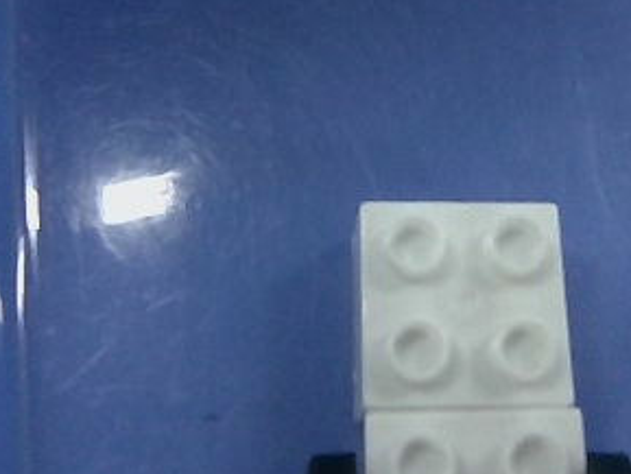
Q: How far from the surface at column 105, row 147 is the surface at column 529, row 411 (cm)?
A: Around 9 cm.
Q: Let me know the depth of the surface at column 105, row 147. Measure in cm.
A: Around 18 cm.
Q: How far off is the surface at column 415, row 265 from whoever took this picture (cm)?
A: Around 16 cm.
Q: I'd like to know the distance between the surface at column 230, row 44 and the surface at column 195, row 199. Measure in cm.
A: Around 3 cm.
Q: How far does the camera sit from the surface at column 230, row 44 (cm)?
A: Around 19 cm.
